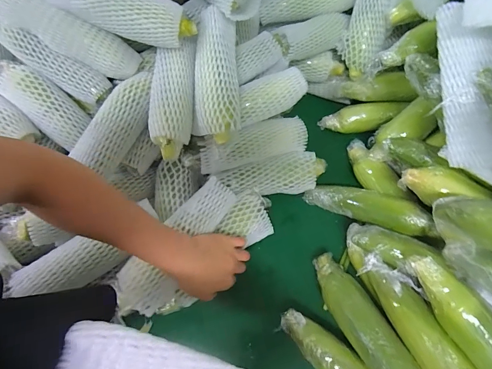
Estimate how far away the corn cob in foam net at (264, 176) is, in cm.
56.2
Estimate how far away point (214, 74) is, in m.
0.46
